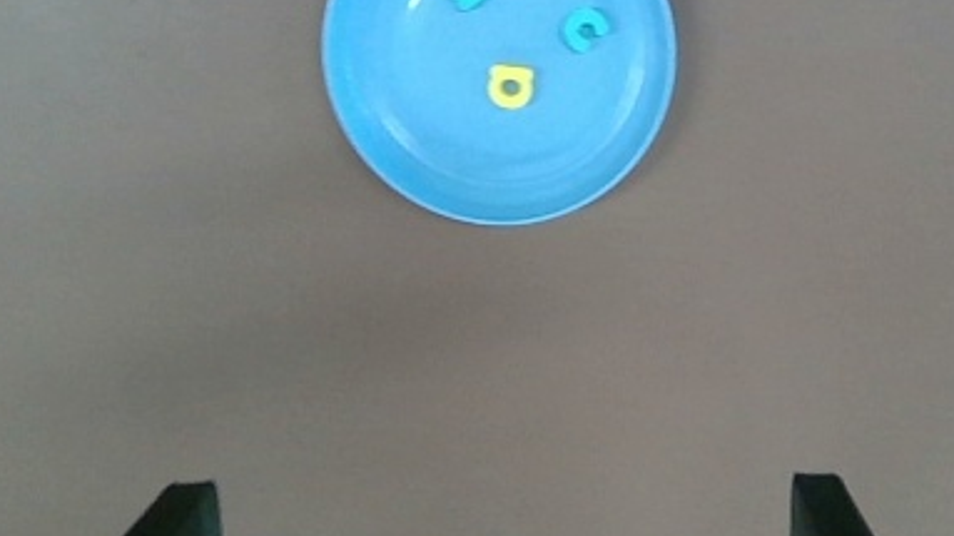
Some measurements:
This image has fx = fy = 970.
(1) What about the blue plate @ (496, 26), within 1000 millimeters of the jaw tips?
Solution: yes
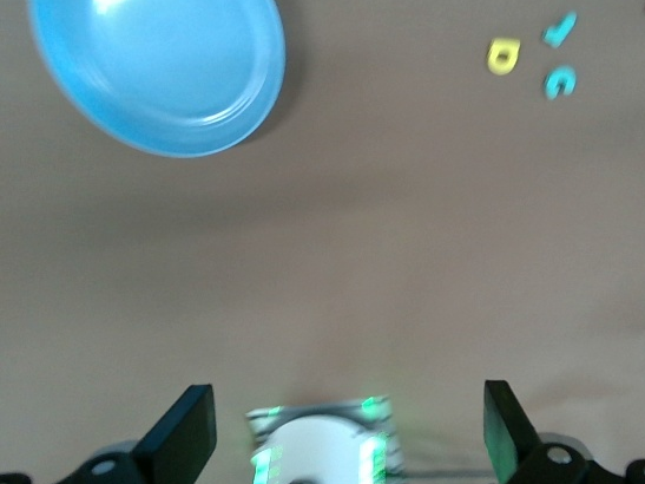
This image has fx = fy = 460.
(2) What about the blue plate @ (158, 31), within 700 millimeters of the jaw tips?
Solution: yes
